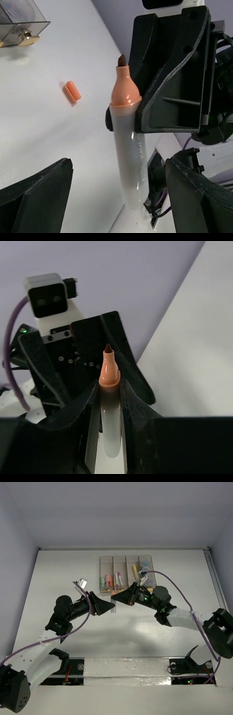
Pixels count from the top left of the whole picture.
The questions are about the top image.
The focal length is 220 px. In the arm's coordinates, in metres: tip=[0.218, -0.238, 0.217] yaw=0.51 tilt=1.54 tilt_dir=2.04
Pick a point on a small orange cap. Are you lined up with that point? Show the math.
Small orange cap: at (72, 91)
Spot straight below the gripper: (117, 162)
Error right in the picture ≈ 0.068 m (as if seen from straight overhead; perspective puts the point's pixel left of the landing spot)
Error up in the picture ≈ 0.260 m
Picture right, in the arm's axes = (cos(yaw), sin(yaw)) = (cos(0.51), sin(0.51)) = (0.873, 0.488)
Picture up, in the arm's axes = (-sin(yaw), cos(yaw)) = (-0.488, 0.873)
Move = error right × picture right + error up × picture up = 0.068 × (0.873, 0.488) + 0.260 × (-0.488, 0.873) = (-0.068, 0.260) m
Goal = tip + move = (0.218, -0.238) + (-0.068, 0.260) = (0.150, 0.022) m
Length of the move = √((-0.068)² + 0.260²) = 0.269 m
Lined up (within 0.02 m)? 0.269 ≥ 0.02, so no
